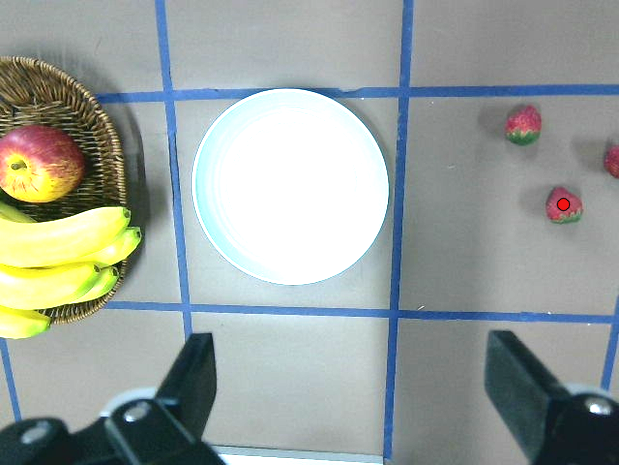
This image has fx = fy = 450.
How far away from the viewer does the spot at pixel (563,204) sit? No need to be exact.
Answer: 44 cm
